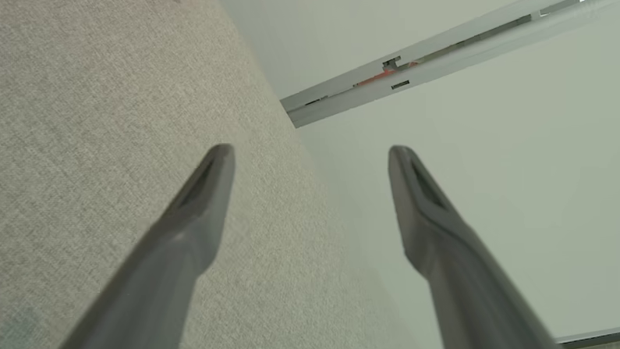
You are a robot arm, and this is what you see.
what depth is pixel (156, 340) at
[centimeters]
6.5 cm
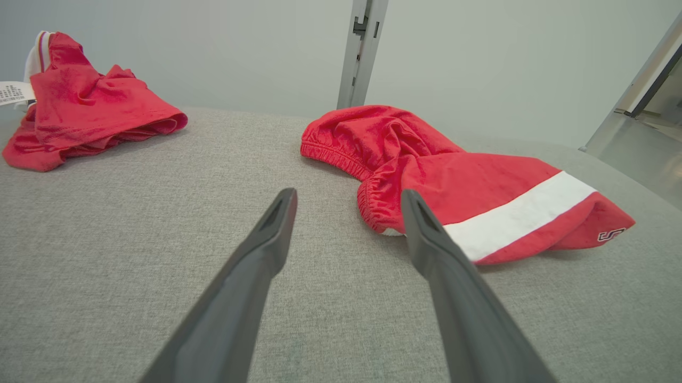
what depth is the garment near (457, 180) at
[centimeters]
24.5 cm
